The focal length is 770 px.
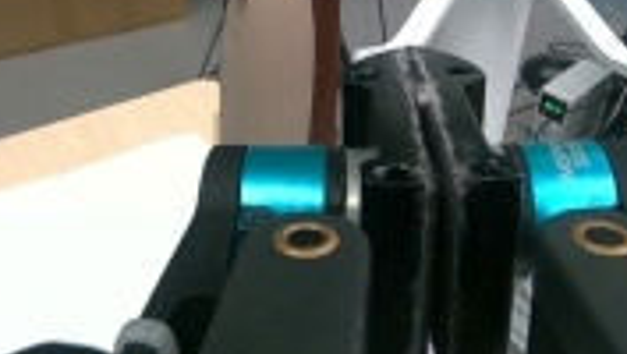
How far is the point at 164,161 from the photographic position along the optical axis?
0.735 meters

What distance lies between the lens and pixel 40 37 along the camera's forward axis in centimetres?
202.4

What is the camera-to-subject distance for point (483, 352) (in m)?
0.084

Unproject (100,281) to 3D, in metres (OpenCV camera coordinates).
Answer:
(-0.166, 0.080, 0.620)

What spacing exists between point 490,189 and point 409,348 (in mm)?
19

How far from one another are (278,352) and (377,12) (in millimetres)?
2350

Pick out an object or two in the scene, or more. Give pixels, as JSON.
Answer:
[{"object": "pale wooden spoon", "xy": [263, 44]}]

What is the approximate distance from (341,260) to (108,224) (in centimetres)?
62.8

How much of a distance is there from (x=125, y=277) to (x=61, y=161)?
0.181 metres

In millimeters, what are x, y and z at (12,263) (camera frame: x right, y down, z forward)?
(-240, 68, 629)

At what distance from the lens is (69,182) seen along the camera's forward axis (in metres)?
0.707

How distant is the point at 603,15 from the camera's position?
2.344m

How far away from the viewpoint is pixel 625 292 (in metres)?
0.061

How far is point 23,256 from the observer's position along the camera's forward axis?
63.6 centimetres

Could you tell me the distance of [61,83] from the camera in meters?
1.918
